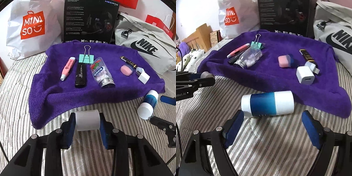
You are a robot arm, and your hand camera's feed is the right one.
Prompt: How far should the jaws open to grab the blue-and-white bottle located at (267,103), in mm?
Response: Best guess: 34 mm.

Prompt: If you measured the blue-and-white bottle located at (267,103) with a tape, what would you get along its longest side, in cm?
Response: I'd put the blue-and-white bottle located at (267,103) at 7.5 cm.

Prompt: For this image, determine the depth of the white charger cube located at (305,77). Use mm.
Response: About 149 mm from the camera.

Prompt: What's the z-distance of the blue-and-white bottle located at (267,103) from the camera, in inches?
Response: About 4.7 in from the camera.

